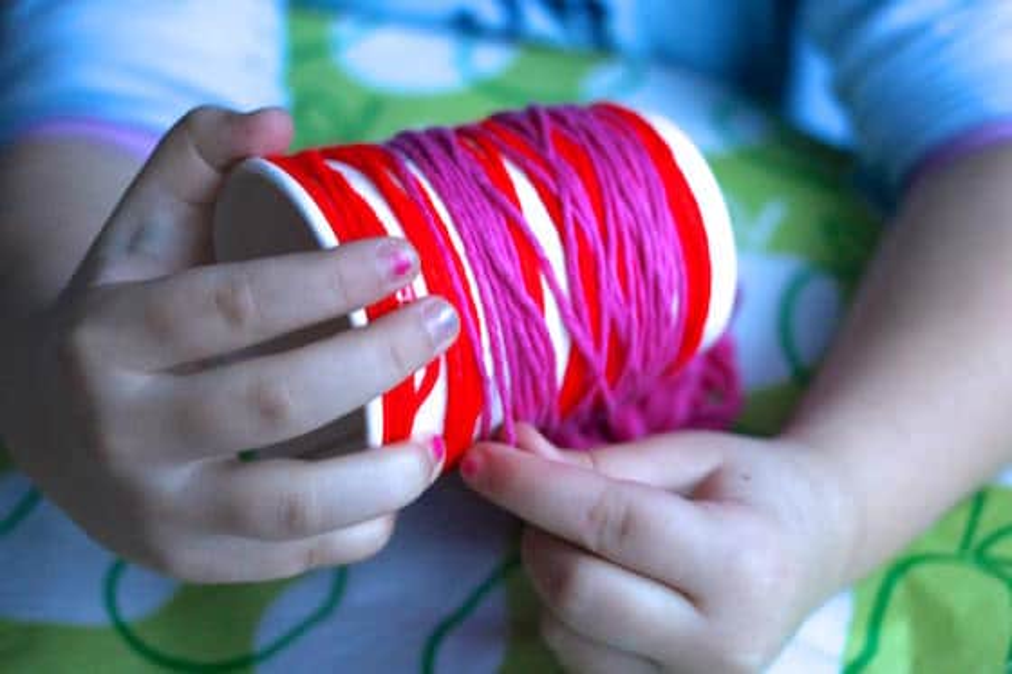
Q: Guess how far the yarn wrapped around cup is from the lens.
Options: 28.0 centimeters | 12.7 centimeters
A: 28.0 centimeters
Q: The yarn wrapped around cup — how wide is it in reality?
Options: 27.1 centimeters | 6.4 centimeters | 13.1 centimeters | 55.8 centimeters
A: 6.4 centimeters
